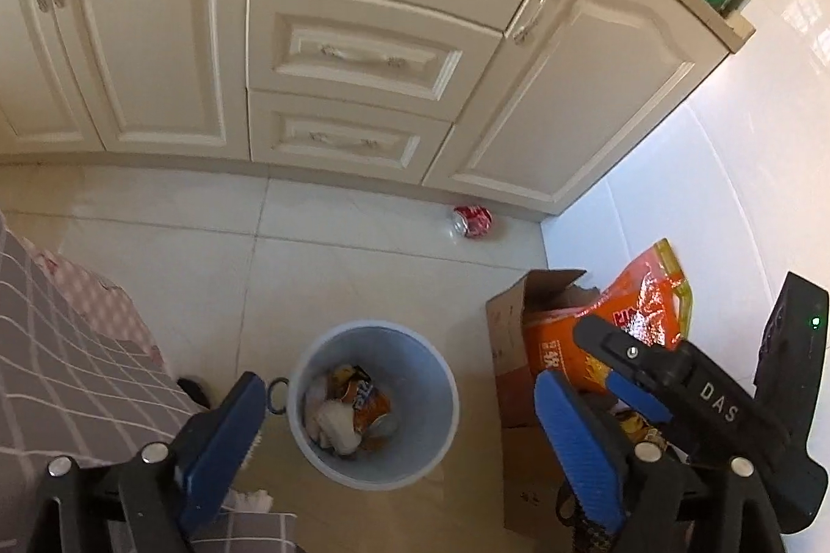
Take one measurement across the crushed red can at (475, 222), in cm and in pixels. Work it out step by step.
Physical span ≈ 10.8 cm
Endpoints: (452, 222), (492, 222)
Apparent span = 492 − 452 = 40 px
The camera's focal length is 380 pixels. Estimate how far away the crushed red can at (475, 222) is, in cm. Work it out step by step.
Distance from the camera = focal length × physical span ÷ apparent span = 380 × 10.8 ÷ 40 = 102.6 cm
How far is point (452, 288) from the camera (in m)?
0.909
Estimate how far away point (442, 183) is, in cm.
88.7
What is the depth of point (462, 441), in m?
0.767
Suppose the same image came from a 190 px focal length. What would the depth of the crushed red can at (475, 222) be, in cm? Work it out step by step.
Distance from the camera = focal length × physical span ÷ apparent span = 190 × 10.8 ÷ 40 = 51.3 cm
